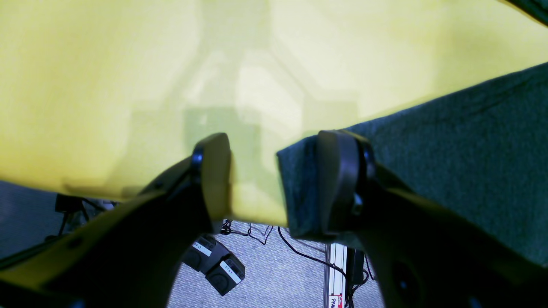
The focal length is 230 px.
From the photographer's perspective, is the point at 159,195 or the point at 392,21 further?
the point at 392,21

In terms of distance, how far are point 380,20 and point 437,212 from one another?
0.117 metres

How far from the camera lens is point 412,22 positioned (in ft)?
0.435

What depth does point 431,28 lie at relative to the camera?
0.438ft

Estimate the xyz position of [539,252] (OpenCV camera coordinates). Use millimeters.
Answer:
(160, 59, 139)

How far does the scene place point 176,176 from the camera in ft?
0.258

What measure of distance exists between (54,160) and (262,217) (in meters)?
0.113

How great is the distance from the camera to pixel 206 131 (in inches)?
4.89

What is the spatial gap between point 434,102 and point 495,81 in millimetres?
41

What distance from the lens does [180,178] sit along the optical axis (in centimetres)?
7.8

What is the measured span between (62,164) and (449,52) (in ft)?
0.731

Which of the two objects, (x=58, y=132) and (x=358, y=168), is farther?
(x=58, y=132)

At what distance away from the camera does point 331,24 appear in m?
0.129

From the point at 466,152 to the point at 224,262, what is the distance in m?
0.856

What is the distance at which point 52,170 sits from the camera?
0.120 metres

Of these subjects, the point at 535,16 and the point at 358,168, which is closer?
the point at 358,168

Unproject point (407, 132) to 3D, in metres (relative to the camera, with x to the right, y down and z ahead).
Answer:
(0.073, -0.014, 0.131)

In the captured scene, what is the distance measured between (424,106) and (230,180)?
0.116 meters

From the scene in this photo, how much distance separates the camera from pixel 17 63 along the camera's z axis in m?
0.119

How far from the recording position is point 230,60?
0.125 metres

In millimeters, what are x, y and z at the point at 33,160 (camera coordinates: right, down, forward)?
(-128, 2, 120)
